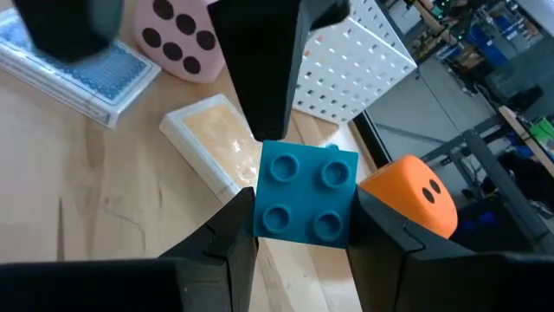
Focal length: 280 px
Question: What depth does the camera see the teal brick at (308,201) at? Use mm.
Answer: 92

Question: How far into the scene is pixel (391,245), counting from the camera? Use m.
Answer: 0.065

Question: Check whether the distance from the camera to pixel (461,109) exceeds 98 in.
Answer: Yes

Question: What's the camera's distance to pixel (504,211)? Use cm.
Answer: 201.7

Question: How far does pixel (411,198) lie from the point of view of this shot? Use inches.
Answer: 9.7

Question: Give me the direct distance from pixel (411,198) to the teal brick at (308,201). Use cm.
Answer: 19.0

